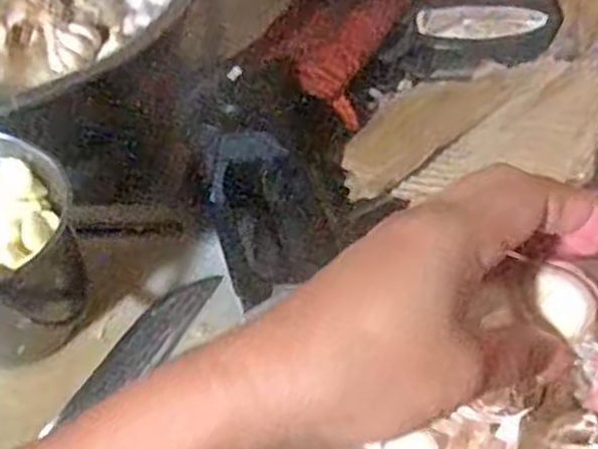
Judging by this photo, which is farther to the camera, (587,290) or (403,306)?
(587,290)

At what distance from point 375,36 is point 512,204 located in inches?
20.30

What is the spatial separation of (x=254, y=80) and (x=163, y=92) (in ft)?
0.310

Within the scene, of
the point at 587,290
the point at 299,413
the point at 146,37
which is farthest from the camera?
the point at 146,37

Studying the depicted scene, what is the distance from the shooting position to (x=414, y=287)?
0.796ft

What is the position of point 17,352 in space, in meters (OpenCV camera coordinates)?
(-0.208, 0.094, 0.565)

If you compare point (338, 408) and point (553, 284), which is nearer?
point (338, 408)

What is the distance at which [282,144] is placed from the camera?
64.2 centimetres

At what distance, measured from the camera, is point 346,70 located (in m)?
0.724

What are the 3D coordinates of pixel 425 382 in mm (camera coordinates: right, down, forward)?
(39, 48, 241)

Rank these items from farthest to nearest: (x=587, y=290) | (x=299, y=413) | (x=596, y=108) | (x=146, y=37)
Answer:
1. (x=146, y=37)
2. (x=596, y=108)
3. (x=587, y=290)
4. (x=299, y=413)

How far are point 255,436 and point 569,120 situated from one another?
0.338m

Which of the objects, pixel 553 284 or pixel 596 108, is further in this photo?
pixel 596 108

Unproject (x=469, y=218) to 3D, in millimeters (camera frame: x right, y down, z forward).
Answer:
(53, -2, 253)

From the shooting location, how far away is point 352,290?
247mm

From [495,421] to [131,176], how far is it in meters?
0.369

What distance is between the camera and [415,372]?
0.239 m

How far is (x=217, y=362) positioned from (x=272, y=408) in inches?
0.90

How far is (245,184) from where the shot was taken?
640mm

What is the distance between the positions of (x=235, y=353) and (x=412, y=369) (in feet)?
0.180

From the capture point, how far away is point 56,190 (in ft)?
1.860

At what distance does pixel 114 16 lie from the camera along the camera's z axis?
702 millimetres

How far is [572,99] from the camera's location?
0.512m
